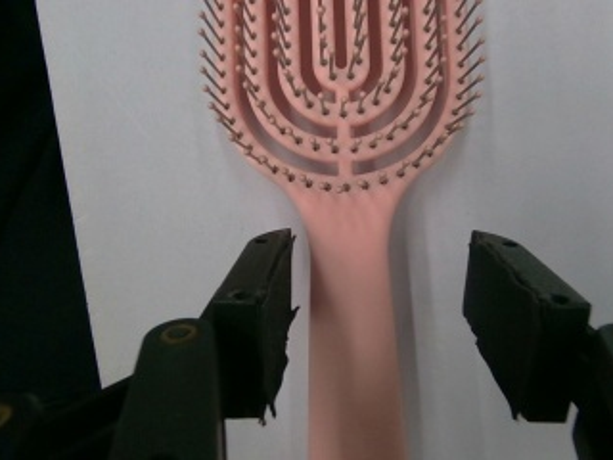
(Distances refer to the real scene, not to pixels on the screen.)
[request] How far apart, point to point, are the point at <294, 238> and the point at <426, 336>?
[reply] 5.2 centimeters or so.
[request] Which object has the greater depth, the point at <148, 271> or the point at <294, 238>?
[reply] the point at <148, 271>
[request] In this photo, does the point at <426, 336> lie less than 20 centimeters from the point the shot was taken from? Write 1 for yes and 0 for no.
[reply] 1
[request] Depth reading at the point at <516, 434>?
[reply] Somewhere near 12.4 centimeters.
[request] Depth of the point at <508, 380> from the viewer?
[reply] I'd estimate 7.2 centimeters.
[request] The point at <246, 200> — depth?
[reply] Around 12.7 centimeters.
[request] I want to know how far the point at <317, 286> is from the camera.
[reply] Around 9.1 centimeters.
